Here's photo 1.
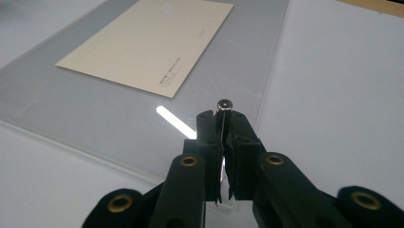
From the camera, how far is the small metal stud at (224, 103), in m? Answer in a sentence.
The depth of the small metal stud at (224, 103) is 0.096 metres.
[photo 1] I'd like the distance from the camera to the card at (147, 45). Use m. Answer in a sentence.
The distance from the camera to the card at (147, 45) is 0.229 metres.
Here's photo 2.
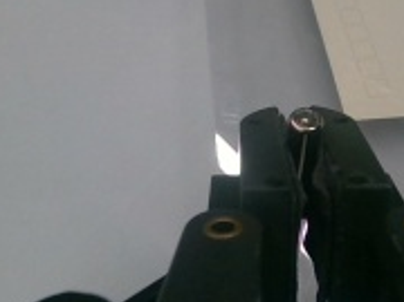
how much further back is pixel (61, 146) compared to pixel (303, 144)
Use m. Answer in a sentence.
Relative to the camera, pixel (61, 146) is deeper than pixel (303, 144) by 0.095 metres.
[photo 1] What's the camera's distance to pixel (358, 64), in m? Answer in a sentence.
The image puts pixel (358, 64) at a depth of 0.203 metres.
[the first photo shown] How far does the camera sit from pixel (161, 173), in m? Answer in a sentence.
The depth of pixel (161, 173) is 0.137 metres.
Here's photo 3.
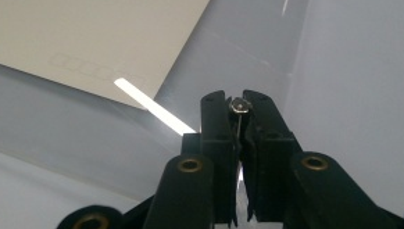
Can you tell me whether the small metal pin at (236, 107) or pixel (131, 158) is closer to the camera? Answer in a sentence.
Measured from the camera, the closer of the small metal pin at (236, 107) and pixel (131, 158) is the small metal pin at (236, 107).
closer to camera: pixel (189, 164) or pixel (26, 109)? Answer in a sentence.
Out of pixel (189, 164) and pixel (26, 109), closest to the camera is pixel (189, 164).
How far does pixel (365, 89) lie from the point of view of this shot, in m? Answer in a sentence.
The camera sees pixel (365, 89) at a depth of 0.189 metres.
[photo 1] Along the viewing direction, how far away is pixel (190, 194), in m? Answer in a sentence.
Pixel (190, 194) appears at a camera distance of 0.055 metres.
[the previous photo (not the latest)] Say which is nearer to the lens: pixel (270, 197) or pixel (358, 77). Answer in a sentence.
Of pixel (270, 197) and pixel (358, 77), nearest the camera position is pixel (270, 197).
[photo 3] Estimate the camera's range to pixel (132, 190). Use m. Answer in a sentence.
The estimated depth of pixel (132, 190) from the camera is 0.153 metres.
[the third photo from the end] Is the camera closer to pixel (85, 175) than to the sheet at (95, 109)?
Yes.
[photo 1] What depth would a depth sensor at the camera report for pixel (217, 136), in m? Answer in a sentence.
The z-distance from the camera to pixel (217, 136) is 0.087 metres.
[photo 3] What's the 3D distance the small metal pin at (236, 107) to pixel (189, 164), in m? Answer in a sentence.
Measured point to point, the small metal pin at (236, 107) and pixel (189, 164) are 0.029 metres apart.
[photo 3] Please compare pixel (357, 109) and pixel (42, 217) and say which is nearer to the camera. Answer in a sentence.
Looking at pixel (357, 109) and pixel (42, 217), the camera sits closer to pixel (42, 217).
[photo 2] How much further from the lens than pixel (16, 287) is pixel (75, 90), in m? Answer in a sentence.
The distance from the camera to pixel (75, 90) minus the distance to pixel (16, 287) comes out to 0.047 metres.
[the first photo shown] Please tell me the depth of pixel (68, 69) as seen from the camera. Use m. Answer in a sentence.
The image puts pixel (68, 69) at a depth of 0.205 metres.
